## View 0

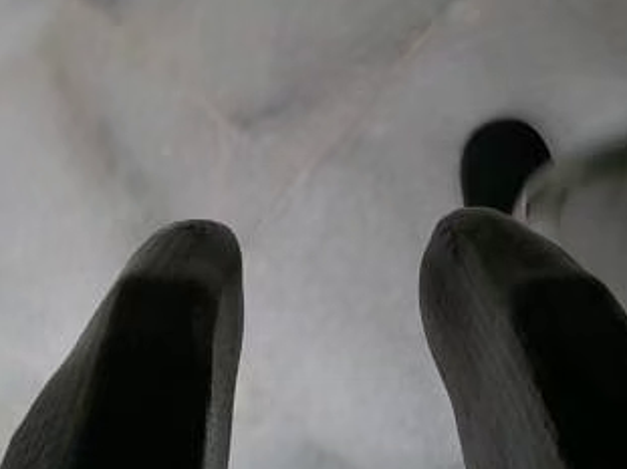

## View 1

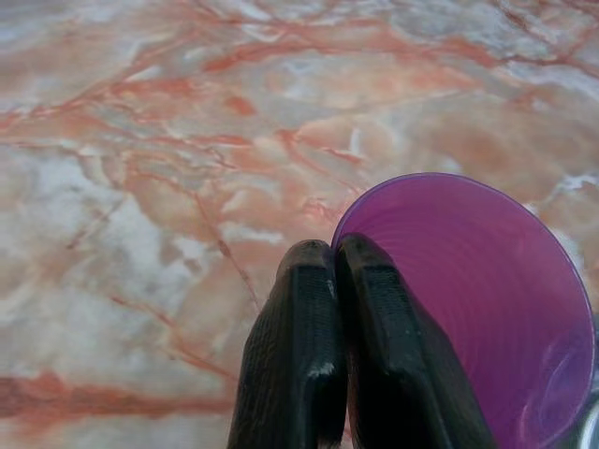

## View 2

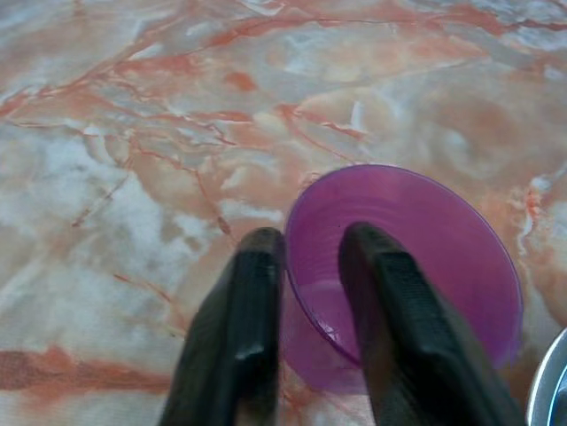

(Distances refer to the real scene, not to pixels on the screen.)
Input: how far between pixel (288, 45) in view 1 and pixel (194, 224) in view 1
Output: approximately 22.0 cm
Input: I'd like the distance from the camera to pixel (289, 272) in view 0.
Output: approximately 67.3 cm
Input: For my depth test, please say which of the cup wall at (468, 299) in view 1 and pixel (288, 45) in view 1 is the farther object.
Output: pixel (288, 45) in view 1
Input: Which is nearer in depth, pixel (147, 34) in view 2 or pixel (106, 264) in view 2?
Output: pixel (106, 264) in view 2
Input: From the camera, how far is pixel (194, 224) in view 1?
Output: approximately 22.3 cm
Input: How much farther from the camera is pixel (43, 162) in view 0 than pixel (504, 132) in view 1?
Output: 38.3 cm
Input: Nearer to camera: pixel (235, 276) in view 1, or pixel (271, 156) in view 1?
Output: pixel (235, 276) in view 1
